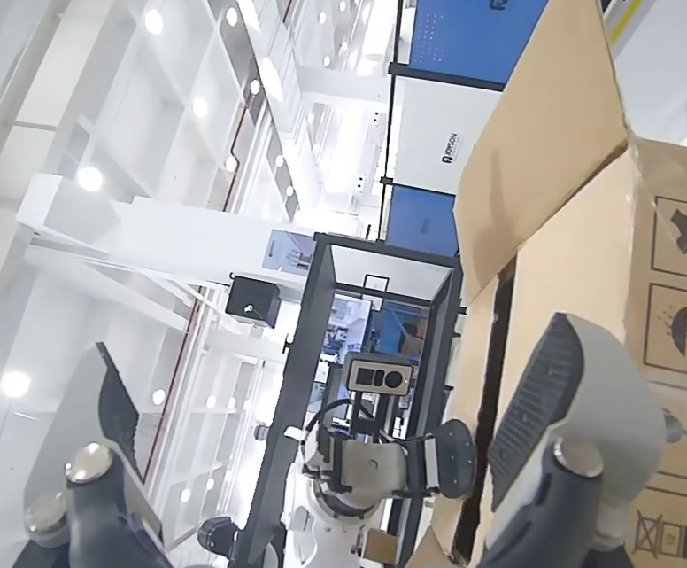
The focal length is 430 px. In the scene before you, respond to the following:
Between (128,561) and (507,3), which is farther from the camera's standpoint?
(507,3)

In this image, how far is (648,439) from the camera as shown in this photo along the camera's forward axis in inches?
2.99

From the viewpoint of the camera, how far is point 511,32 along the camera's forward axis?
244.0 centimetres

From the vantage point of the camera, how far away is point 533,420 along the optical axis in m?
0.088

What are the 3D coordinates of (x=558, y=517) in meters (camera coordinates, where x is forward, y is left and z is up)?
(0.067, -0.034, -0.039)

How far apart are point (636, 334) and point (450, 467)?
203 millimetres

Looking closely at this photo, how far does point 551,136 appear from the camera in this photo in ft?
0.848

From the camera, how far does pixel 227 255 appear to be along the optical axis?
396.1 cm

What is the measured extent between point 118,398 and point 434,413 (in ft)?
3.026

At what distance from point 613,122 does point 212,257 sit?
4.015 meters

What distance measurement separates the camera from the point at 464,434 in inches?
12.78

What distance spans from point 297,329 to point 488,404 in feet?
2.262

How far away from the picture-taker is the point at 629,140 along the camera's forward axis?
0.189 m

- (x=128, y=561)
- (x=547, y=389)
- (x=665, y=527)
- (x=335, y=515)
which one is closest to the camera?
(x=128, y=561)

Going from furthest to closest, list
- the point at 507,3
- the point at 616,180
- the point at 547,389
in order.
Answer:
1. the point at 507,3
2. the point at 616,180
3. the point at 547,389

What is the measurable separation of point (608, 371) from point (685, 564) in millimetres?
123

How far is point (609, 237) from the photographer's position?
0.192 meters

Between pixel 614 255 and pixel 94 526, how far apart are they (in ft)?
0.663

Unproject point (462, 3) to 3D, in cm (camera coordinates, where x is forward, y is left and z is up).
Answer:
(234.9, -63.0, 149.3)

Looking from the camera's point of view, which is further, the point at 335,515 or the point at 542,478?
the point at 335,515

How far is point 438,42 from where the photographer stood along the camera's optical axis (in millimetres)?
2597

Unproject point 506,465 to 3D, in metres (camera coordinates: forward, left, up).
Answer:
(0.091, -0.035, -0.041)

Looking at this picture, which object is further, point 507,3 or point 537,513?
point 507,3
